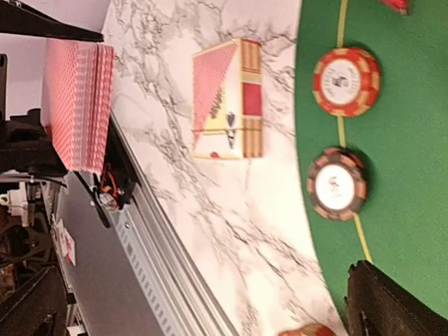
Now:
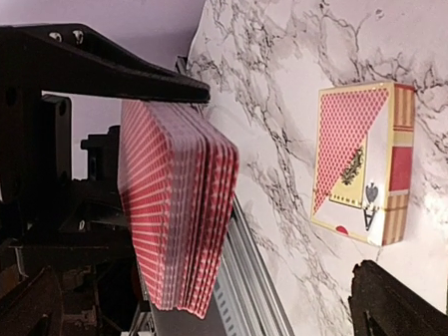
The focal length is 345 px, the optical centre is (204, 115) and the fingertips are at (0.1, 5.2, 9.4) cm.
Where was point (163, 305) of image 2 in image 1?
[73, 165]
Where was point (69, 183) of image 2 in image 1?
[4, 122]
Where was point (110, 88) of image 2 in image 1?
[41, 30]
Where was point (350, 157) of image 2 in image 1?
[214, 97]
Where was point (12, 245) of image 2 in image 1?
out of view
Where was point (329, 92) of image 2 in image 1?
[198, 54]
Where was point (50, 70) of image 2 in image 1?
[4, 19]
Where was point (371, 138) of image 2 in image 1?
[228, 79]
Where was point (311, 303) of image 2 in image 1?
[205, 233]
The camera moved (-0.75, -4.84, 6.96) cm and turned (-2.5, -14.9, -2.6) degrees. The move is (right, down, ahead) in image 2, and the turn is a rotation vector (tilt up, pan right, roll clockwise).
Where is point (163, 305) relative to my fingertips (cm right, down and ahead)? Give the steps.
In image 1: (73, 165)
Lens distortion: too large to triangulate
Depth by eye: about 10.1 cm
Right of the camera: about -1.4 cm
Down from the camera: about 6.3 cm
Offset = (right, down, depth) - fingertips = (-1.4, 6.3, 10.1) - (0.1, 5.2, 9.4) = (-1.5, 1.1, 0.7) cm
Between the fingers? maybe
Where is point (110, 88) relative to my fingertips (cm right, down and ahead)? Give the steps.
In image 1: (41, 30)
Lens distortion: too large to triangulate
Depth by eye: about 11.8 cm
Right of the camera = (x - centre x) * depth / focal length = (110 - 204) * 11.8 / 345 = -3.2 cm
Down from the camera = (y - centre y) * depth / focal length = (88 - 115) * 11.8 / 345 = -0.9 cm
Offset = (right, down, depth) - fingertips = (-3.2, -0.9, 11.8) - (0.1, 5.2, 9.4) = (-3.3, -6.1, 2.4) cm
Between the fingers? no
